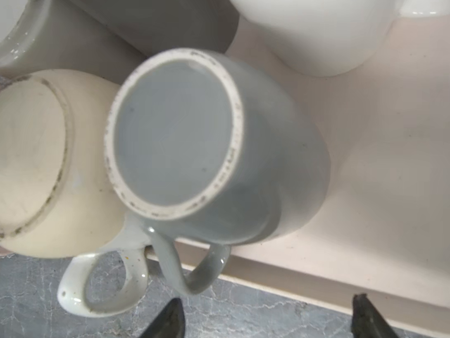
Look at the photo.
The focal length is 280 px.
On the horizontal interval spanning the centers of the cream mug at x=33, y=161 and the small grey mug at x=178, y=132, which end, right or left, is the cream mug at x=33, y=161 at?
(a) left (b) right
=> (a) left
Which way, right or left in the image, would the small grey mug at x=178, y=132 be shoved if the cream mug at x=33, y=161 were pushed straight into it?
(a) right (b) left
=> (a) right
